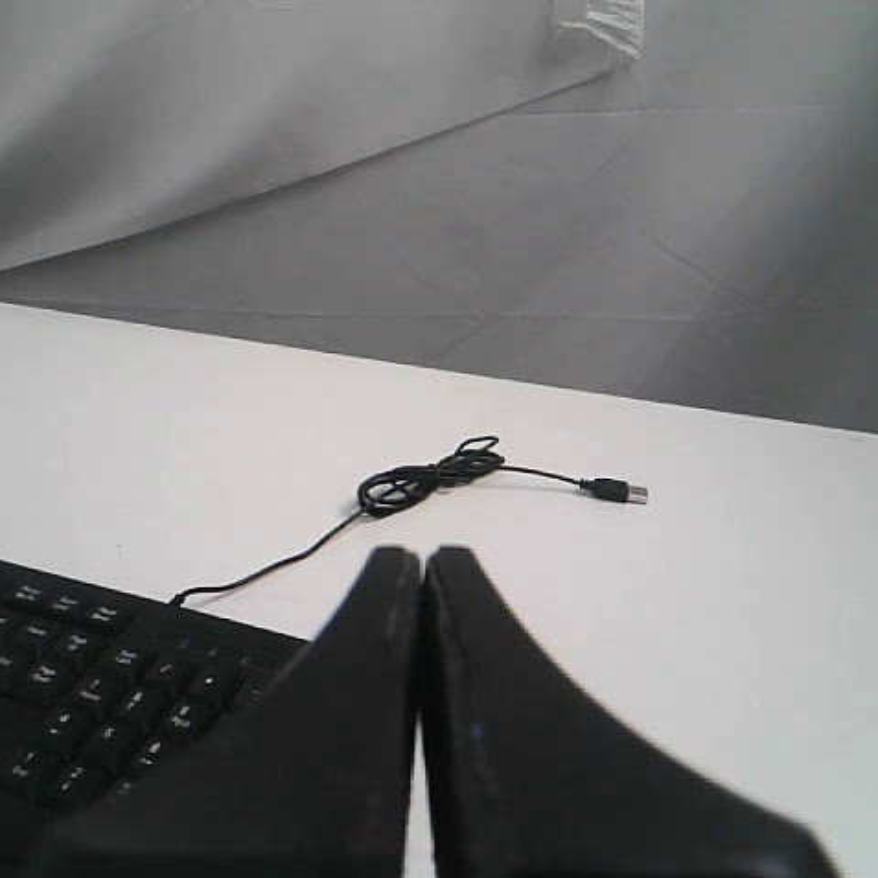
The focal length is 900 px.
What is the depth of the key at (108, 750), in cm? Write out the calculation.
Actual size ≈ 1.6 cm
Endpoints: (99, 766), (123, 727)
Apparent size = √((123 − 99)² + (766 − 727)²) = 46 px
Depth = focal length × actual size / apparent size = 900 × 1.6 / 46 = 31.3 cm
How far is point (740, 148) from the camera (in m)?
1.042
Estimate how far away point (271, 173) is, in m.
1.164
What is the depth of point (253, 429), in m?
0.605
